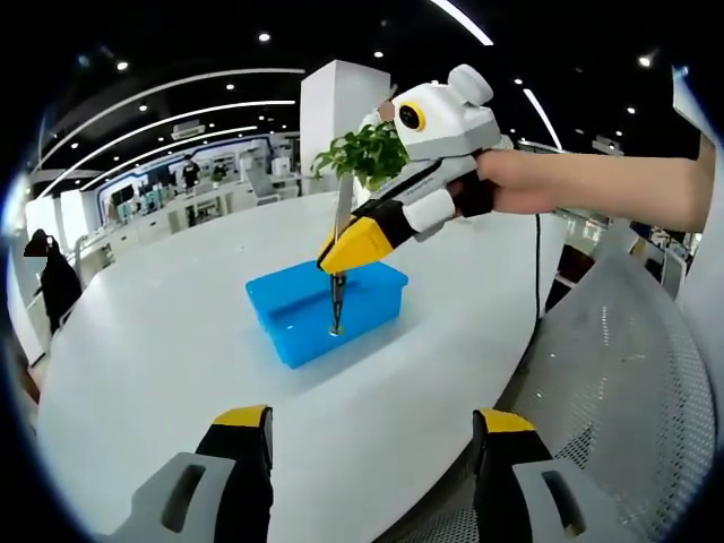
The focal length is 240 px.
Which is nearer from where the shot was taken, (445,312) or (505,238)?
(445,312)

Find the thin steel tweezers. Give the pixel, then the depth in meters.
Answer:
(337, 299), 0.179 meters

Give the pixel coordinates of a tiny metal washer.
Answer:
(336, 330)

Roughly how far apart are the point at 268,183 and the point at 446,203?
2.613 m

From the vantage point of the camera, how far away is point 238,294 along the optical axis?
1.130 feet

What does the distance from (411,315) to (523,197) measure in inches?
7.83

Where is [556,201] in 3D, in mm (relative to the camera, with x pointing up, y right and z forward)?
(82, 160, 155)

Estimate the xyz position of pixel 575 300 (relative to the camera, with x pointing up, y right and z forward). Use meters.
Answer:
(-0.008, 0.281, 0.249)

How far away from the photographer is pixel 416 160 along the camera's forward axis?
190mm

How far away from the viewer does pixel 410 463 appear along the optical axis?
14.9cm

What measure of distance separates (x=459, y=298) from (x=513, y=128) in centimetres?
604.8

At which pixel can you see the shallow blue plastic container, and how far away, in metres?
(329, 352), 0.250 metres

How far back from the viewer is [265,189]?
6.777 ft

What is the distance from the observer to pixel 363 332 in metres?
0.273

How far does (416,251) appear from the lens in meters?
0.489

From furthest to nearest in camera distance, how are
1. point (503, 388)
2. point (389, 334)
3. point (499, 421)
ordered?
point (389, 334) → point (503, 388) → point (499, 421)

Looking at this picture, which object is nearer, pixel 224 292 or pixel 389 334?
pixel 389 334

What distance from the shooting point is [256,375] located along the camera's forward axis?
217 millimetres

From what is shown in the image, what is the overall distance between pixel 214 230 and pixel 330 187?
7.525ft

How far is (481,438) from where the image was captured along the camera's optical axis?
0.079 metres
